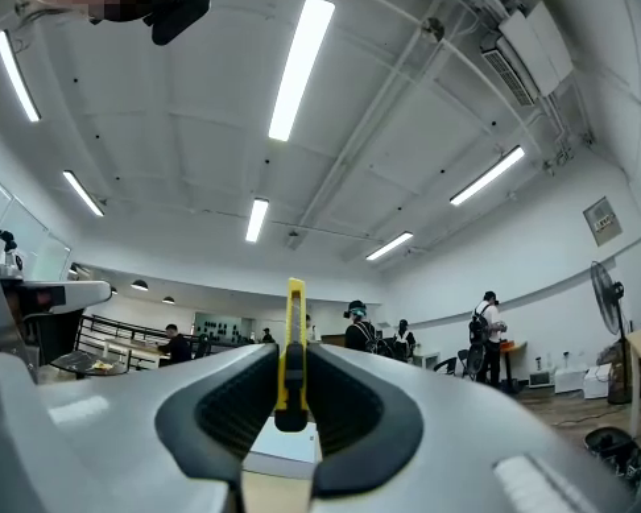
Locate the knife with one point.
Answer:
(293, 356)

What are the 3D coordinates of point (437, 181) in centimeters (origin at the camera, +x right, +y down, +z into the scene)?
(202.2, -124.5, 308.3)

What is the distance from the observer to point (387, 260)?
5.59 meters

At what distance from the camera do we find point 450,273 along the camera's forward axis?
410.7cm

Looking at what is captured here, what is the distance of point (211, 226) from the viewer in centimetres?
430.7

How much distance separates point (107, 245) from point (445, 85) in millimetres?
6699

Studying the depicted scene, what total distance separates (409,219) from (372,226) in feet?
2.61

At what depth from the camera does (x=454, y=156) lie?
259.9cm

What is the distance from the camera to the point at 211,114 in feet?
6.60

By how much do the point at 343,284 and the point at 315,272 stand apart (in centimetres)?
86.4

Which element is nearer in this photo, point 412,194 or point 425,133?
point 425,133

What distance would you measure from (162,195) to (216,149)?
188.0 cm

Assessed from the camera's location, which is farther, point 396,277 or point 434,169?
point 396,277

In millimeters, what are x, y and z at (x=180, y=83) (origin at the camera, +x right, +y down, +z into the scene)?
(-1640, -2110, 1543)

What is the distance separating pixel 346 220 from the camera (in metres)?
4.18

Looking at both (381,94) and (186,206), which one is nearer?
(381,94)

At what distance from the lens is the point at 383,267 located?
5901 mm

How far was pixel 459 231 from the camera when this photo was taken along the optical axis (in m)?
3.96
